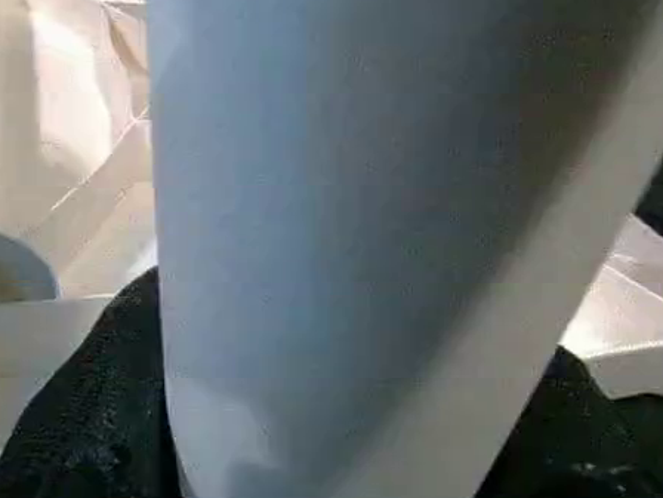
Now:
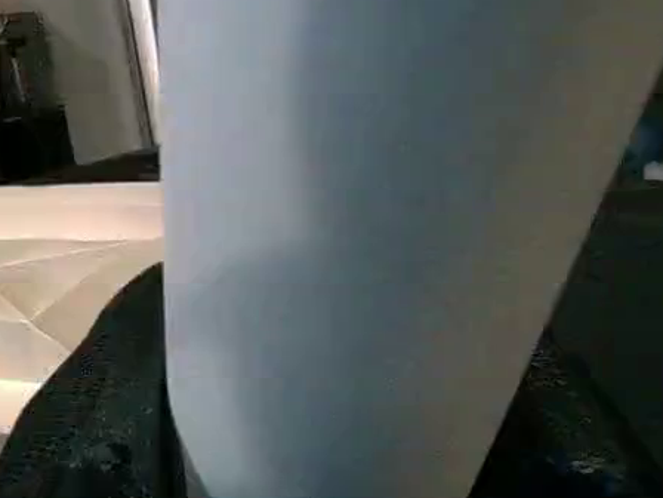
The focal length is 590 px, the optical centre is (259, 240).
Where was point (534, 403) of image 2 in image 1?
on the gripper
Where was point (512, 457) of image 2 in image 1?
on the gripper
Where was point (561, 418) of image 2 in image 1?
on the gripper
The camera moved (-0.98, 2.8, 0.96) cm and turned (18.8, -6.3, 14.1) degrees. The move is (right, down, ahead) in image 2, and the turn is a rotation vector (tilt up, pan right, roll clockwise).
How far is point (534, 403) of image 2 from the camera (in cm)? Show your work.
Same point in image 1: it moves with the camera, so can't triangulate
Depth ≈ 6.8 cm
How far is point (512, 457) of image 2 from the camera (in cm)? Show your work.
Same point in image 1: it moves with the camera, so can't triangulate
Depth ≈ 6.7 cm
